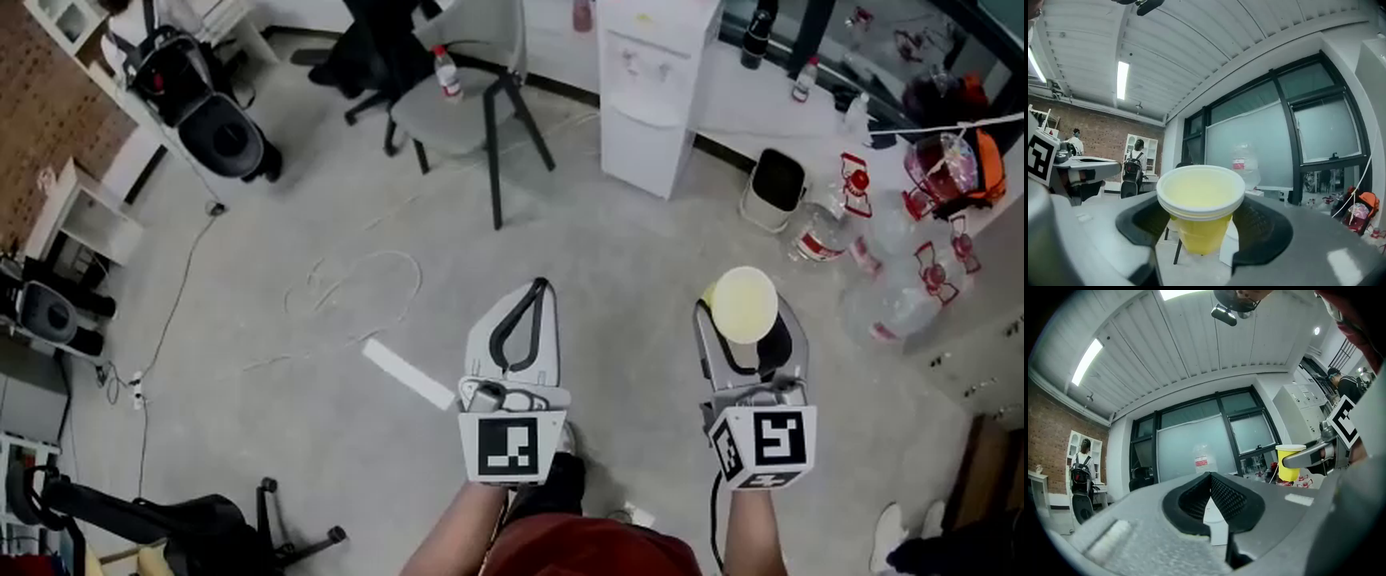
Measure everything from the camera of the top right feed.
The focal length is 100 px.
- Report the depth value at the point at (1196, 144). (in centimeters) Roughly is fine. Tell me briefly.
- Seen from the camera, the point at (1196, 144) lies at a depth of 260 cm.
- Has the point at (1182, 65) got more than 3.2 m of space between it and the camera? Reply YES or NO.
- NO
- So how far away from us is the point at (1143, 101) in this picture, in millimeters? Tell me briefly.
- The depth of the point at (1143, 101) is 2504 mm.
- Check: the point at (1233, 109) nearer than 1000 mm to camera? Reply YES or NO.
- NO
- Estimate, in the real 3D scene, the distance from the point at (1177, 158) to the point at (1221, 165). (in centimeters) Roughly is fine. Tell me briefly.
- The estimated distance from the point at (1221, 165) to the point at (1177, 158) is 142 cm.
